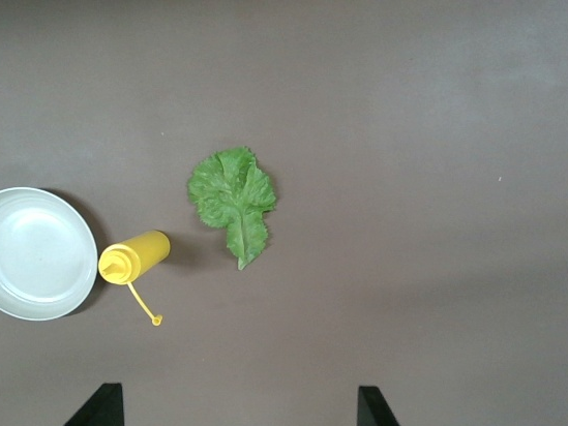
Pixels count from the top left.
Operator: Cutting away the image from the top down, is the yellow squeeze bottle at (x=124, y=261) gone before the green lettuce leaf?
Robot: no
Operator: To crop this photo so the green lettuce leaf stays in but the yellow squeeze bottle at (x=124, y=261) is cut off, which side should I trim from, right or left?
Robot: left
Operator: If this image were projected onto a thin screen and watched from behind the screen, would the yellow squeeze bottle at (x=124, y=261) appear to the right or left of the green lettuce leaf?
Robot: right
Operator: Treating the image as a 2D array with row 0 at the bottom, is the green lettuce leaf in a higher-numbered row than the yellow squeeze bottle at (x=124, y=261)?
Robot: yes
